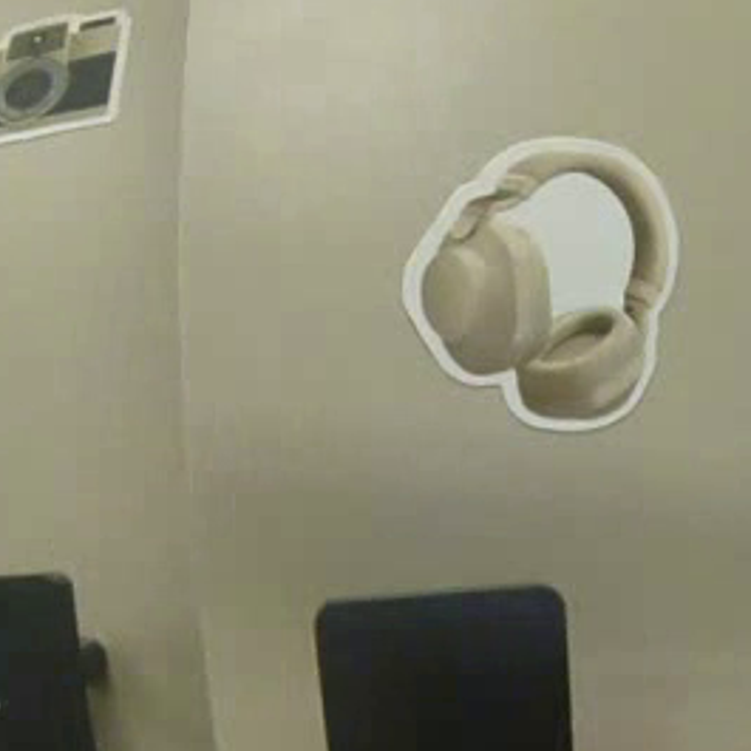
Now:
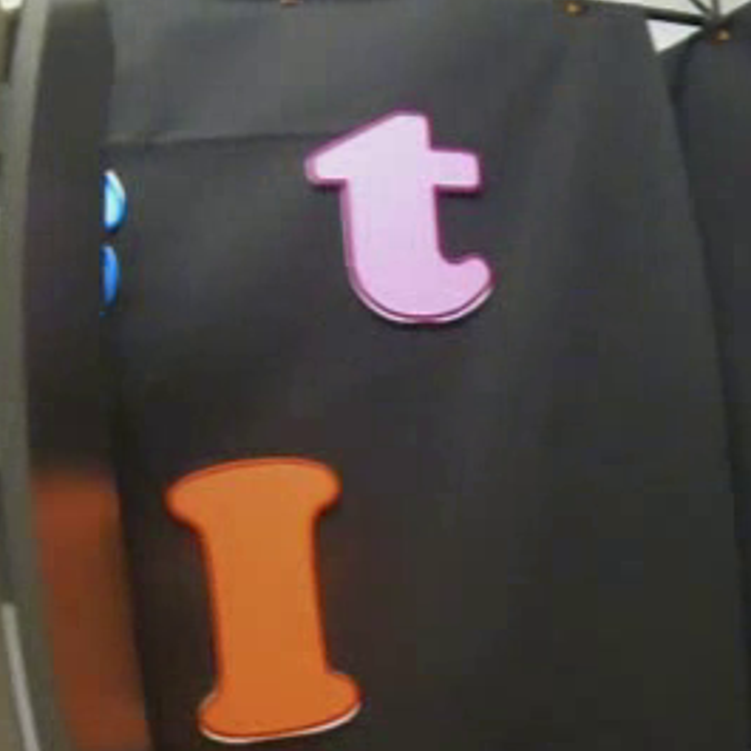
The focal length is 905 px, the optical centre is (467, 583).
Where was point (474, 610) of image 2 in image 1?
out of view
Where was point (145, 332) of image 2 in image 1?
hidden
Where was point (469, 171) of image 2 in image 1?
out of view
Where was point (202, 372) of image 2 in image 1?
hidden
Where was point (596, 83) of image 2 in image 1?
out of view
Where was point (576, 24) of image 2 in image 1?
out of view
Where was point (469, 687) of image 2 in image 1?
out of view
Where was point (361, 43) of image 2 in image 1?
out of view
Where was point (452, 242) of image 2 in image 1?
out of view
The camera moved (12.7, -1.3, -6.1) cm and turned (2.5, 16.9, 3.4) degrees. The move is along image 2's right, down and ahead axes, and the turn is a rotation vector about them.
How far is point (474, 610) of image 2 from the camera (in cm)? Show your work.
Same point in image 1: out of view, so can't triangulate
Depth by eye ≈ 105.6 cm
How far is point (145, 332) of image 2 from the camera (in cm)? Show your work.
Same point in image 1: hidden, so can't triangulate
Depth by eye ≈ 90.8 cm
